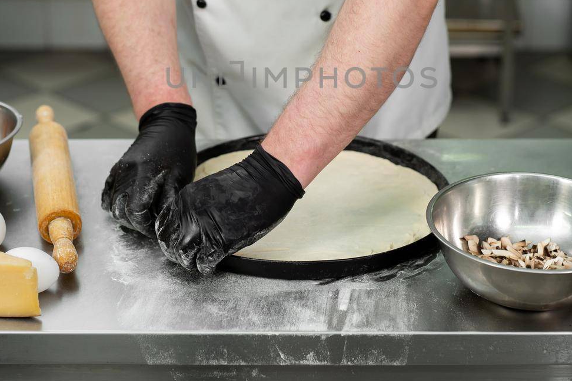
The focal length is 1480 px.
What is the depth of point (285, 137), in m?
1.681
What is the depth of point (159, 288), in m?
1.617
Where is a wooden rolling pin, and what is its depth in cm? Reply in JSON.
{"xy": [55, 189], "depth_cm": 173.4}
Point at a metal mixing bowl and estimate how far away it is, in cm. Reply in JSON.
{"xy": [532, 222], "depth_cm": 169.0}
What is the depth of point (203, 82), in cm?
217.7
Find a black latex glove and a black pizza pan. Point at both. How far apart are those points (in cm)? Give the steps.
Black latex glove: pixel (227, 212), depth ≈ 160.7 cm
Black pizza pan: pixel (343, 264), depth ≈ 161.6 cm
Gap across the image ≈ 13.8 cm
Depth gap = 161.6 − 160.7 = 0.9 cm
Distance = √(gap across the image² + depth gap²) = √(13.8² + 0.9²) = 13.8 cm
